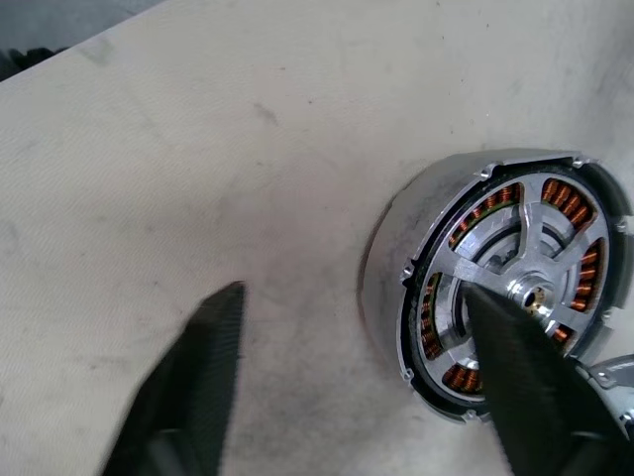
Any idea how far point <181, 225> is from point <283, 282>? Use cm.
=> About 3.5 centimetres, straight-line.
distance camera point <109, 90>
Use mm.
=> Approximately 95 millimetres.
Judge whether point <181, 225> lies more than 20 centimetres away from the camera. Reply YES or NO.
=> NO.
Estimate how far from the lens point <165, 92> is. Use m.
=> Looks like 0.100 metres.
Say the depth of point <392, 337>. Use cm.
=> The depth is 11.9 centimetres.
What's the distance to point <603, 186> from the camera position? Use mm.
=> Its depth is about 127 millimetres.
